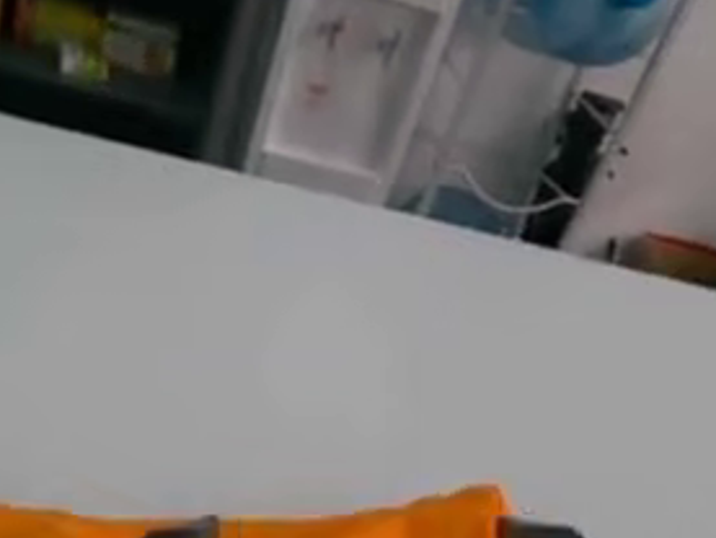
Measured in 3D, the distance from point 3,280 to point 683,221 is 2.19m.
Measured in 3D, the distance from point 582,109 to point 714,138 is 0.46m.
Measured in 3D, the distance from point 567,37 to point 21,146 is 1.24m.
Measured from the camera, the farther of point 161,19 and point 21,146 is point 161,19.
